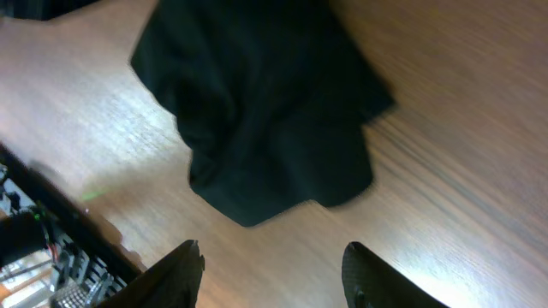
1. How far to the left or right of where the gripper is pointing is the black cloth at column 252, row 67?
left: 0.7 in
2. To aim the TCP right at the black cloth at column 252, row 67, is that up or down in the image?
up
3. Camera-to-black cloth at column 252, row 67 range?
approximately 9.5 in
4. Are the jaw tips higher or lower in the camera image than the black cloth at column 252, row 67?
lower
